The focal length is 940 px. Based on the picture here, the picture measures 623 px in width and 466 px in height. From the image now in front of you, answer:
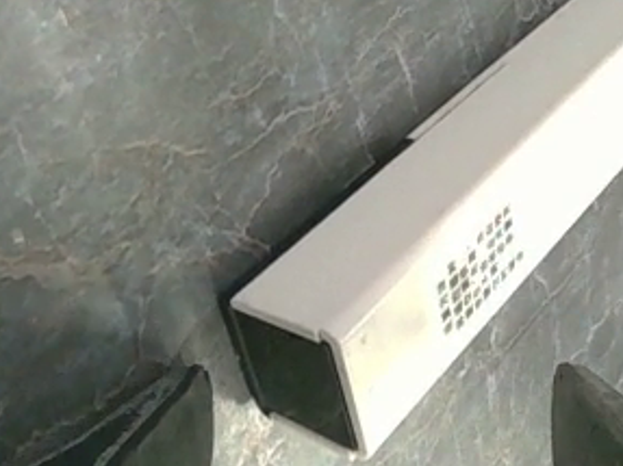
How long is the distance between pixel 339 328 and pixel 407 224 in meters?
0.025

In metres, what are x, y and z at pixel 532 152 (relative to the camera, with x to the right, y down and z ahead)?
(0.040, -0.015, 0.168)

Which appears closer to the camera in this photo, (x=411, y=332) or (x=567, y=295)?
(x=411, y=332)

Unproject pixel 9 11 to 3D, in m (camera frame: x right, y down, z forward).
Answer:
(-0.035, -0.026, 0.114)

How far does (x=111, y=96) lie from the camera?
12.8 centimetres

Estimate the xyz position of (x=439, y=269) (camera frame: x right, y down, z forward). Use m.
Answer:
(0.021, 0.006, 0.153)

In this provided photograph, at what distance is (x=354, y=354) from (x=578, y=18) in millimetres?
104

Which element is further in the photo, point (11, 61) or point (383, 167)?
point (383, 167)

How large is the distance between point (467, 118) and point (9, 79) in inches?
3.50

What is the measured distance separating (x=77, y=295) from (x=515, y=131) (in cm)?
8.3

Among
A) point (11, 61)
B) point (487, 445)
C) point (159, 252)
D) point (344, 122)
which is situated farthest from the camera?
point (487, 445)

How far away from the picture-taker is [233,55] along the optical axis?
0.142m

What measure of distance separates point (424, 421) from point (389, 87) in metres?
0.083

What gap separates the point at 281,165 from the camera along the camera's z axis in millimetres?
156

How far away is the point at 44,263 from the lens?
0.127 metres

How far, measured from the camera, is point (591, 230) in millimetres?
259

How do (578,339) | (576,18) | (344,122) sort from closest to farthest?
1. (344,122)
2. (576,18)
3. (578,339)

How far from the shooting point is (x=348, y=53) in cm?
16.2

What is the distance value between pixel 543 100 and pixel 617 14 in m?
0.040

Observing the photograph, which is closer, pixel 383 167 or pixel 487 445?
pixel 383 167

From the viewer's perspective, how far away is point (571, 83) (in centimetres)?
17.9

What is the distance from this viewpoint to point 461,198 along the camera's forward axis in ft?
0.512

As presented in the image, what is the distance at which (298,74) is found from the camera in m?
0.154
